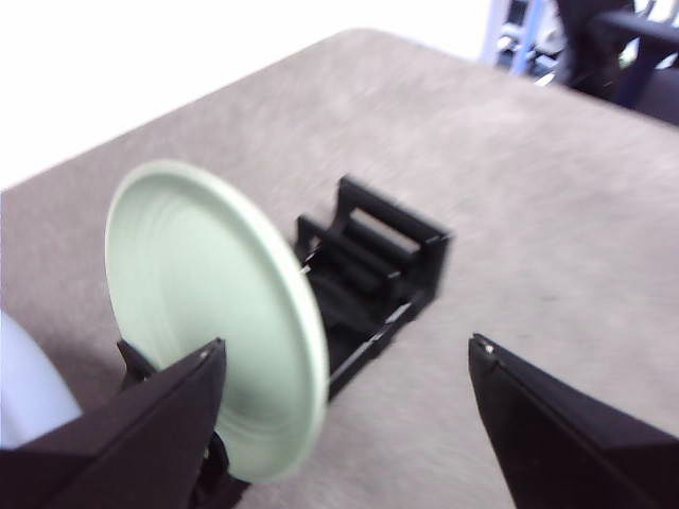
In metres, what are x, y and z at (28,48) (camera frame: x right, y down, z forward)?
(-0.328, -0.213, 0.494)

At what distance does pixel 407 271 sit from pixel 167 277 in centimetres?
19.3

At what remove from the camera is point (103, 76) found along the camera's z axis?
569mm

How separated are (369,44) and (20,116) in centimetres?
52.0

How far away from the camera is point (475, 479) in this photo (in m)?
0.33

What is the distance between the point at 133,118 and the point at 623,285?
597 mm

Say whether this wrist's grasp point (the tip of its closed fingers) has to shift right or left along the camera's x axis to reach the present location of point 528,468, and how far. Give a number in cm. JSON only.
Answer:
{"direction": "right", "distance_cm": 3.8}

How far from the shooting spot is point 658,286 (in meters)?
0.45

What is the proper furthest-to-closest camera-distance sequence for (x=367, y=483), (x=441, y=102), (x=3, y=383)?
(x=441, y=102)
(x=367, y=483)
(x=3, y=383)

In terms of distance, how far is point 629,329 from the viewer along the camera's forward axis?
418mm

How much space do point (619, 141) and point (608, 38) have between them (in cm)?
75.1

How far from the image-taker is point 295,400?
276 millimetres

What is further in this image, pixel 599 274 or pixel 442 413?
pixel 599 274

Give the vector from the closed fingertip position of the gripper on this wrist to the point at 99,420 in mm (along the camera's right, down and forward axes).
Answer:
(-44, 3, -46)

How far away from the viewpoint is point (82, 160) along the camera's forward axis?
0.58 meters

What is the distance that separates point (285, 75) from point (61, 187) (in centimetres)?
35.1

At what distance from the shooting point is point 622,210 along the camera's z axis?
1.714 feet

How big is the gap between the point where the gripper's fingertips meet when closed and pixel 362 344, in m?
0.26

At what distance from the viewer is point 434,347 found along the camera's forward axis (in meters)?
0.41

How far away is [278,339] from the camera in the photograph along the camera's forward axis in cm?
27.8

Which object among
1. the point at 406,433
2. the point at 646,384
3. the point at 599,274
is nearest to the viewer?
the point at 406,433

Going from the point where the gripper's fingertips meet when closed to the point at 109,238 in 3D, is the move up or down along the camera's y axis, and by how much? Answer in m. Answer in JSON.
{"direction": "up", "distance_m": 0.038}

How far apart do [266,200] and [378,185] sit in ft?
0.42

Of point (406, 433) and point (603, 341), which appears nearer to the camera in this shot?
point (406, 433)

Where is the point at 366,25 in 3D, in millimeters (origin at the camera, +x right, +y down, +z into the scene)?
(34, -418, 880)

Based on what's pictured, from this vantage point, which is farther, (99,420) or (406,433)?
(406,433)

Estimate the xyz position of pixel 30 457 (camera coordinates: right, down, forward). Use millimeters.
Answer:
(-42, 27, 63)
